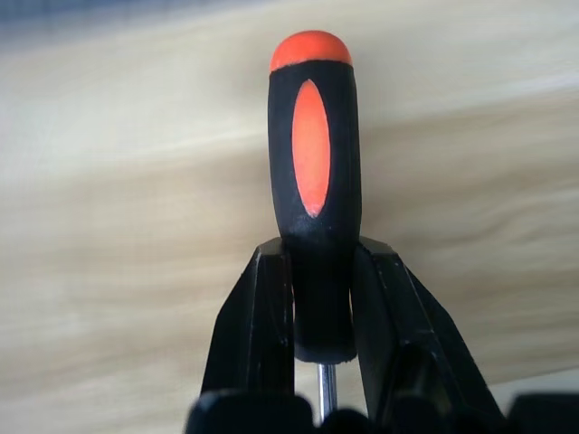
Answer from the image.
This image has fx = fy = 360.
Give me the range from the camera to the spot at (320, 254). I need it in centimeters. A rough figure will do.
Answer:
9 centimeters
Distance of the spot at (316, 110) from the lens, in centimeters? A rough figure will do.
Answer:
9 centimeters
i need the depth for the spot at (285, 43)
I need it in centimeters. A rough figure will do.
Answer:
9 centimeters
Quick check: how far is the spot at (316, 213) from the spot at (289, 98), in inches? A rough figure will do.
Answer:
1 inch
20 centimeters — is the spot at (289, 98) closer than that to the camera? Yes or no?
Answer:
Yes
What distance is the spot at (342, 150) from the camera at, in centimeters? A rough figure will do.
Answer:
9 centimeters
